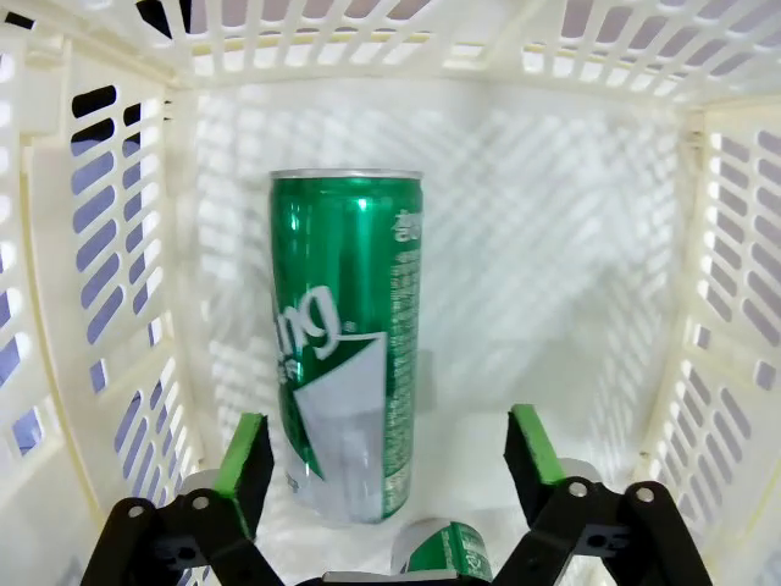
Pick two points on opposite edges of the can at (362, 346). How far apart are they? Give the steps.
Real span ≈ 4.7 cm
Edge pixels: (278, 346), (416, 346)
Apparent span = 416 - 278 = 138 px
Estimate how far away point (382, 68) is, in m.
0.151
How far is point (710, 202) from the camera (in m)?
0.159
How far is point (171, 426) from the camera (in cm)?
16.8
